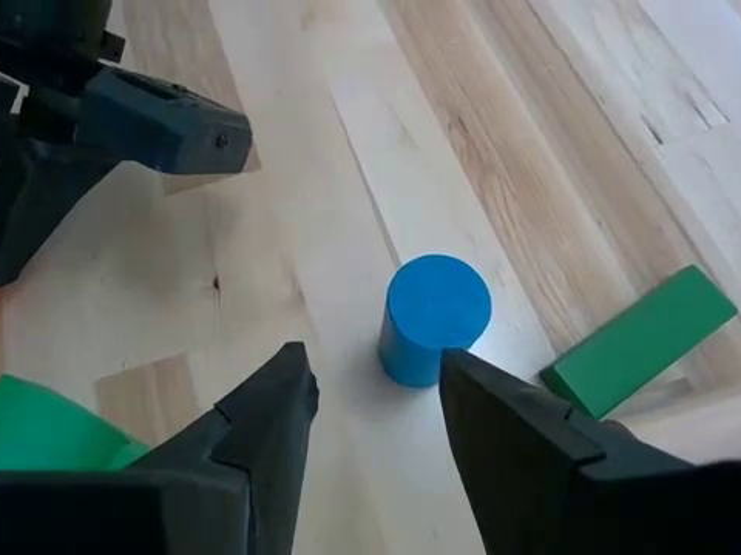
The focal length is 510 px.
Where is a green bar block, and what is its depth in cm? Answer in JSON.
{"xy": [30, 430], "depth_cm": 17.4}
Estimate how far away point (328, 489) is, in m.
0.181
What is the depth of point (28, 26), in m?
0.154
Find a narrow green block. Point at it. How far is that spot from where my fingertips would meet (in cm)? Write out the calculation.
Where the fingertips would meet: pixel (383, 365), depth ≈ 10.9 cm
Narrow green block: pixel (605, 369), depth ≈ 18.0 cm
Ahead = object depth − fingertip depth = 18.0 − 10.9 = 7.1 cm
Right of the fingertips ≈ 8.7 cm
Down from the fingertips ≈ 1.4 cm
Straight-line distance = √(ahead² + right² + down²) = √(7.1² + 8.7² + 1.4²) = 11.3 cm
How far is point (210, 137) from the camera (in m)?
0.156
